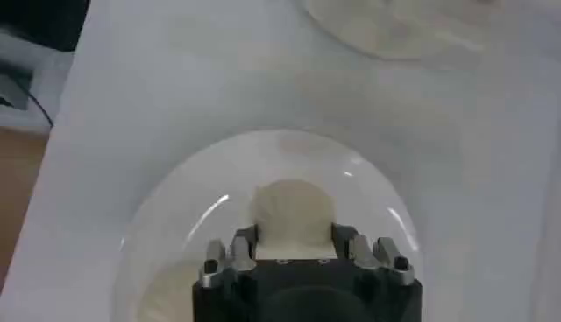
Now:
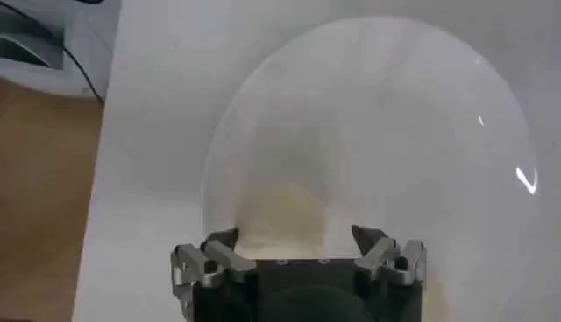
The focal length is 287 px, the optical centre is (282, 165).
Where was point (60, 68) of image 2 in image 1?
[23, 108]
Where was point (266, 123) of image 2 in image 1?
[181, 214]
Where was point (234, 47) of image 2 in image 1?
[159, 145]
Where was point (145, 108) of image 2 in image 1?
[72, 196]
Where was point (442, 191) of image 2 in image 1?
hidden
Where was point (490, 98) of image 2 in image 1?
[381, 198]
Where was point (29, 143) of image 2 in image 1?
out of view
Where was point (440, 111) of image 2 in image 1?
[339, 206]
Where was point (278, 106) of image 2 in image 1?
[192, 199]
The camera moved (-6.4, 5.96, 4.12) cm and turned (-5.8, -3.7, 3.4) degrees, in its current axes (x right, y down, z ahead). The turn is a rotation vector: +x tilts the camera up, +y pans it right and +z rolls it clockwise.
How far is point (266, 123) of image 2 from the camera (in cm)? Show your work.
Match in image 1: (181, 214)
Lens distortion: small
With the camera's turn undone = (181, 214) rotated by (5.8, 3.7, -3.4) degrees = (205, 189)
Shift in y = 189 - 123 = 66 px
Pixels from centre = 189 - 165 = 24 px
Depth = (focal length * move down - pixels from centre * move ahead) / shift = (287 * 5.96 - 24 * 4.12) / 66 = (1710.52 - 98.88) / 66 = 1611.64 / 66 = 24.4 cm
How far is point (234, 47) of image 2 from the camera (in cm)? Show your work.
Match in image 1: (159, 145)
Lens distortion: small
With the camera's turn undone = (159, 145) rotated by (5.8, 3.7, -3.4) degrees = (177, 123)
Shift in y = 123 - 47 = 76 px
Pixels from centre = 123 - 165 = -42 px
Depth = (focal length * move down - pixels from centre * move ahead) / shift = (287 * 5.96 - (-42) * 4.12) / 76 = (1710.52 - (-173.04)) / 76 = 1883.56 / 76 = 24.8 cm
